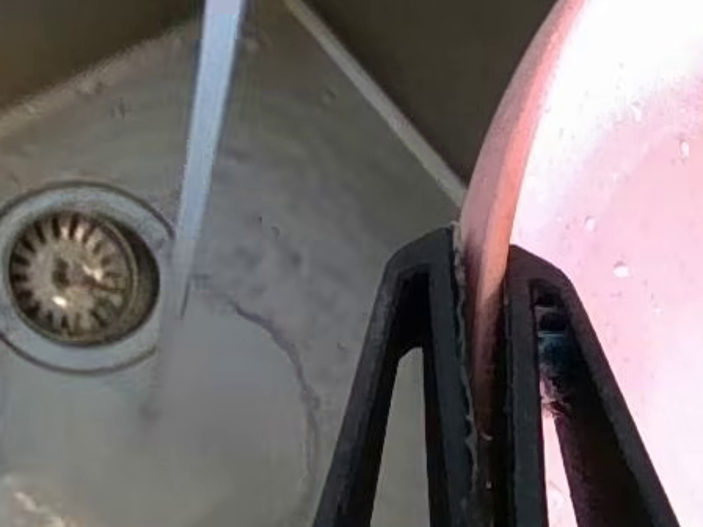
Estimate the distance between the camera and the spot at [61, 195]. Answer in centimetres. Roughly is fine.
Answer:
58
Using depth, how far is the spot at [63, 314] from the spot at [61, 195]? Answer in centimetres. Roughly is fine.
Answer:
7
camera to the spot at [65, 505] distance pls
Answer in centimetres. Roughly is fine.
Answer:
51
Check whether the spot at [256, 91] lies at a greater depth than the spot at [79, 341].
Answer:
yes
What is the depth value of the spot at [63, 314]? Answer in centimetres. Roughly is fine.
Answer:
56
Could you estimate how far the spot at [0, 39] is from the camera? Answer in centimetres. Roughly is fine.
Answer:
53
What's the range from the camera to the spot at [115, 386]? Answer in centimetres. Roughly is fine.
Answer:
55
